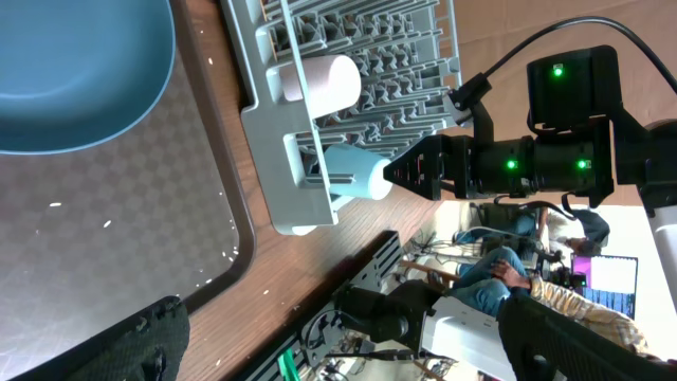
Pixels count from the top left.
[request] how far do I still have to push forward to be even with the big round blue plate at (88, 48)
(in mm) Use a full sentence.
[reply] Along the tool axis, the big round blue plate at (88, 48) sits beyond the tool tip by 228 millimetres.
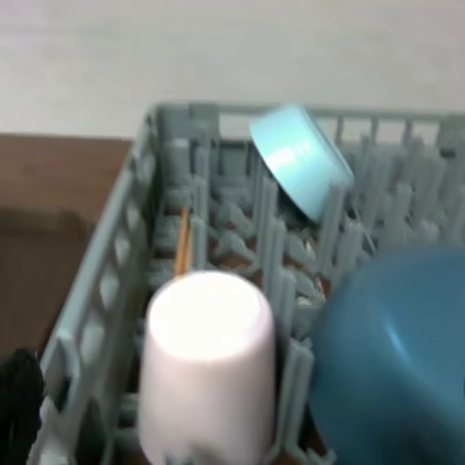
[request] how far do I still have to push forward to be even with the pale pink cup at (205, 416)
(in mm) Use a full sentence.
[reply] Along the tool axis, the pale pink cup at (205, 416) sits beyond the tool tip by 60 millimetres.
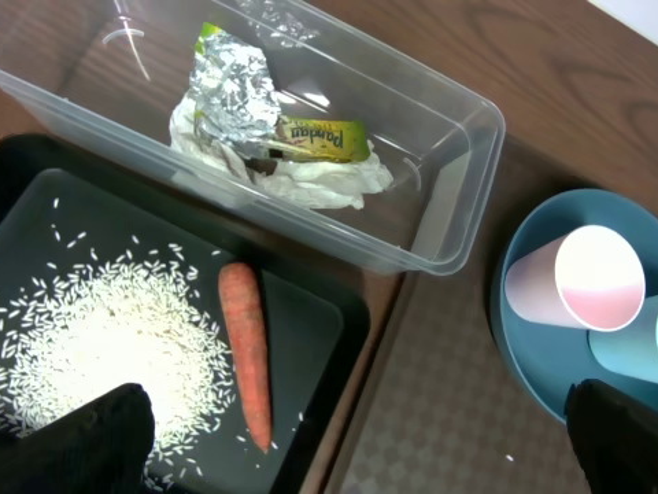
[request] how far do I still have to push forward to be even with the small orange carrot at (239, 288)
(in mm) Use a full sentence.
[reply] Along the tool axis, the small orange carrot at (239, 288) sits beyond the tool tip by 194 millimetres.
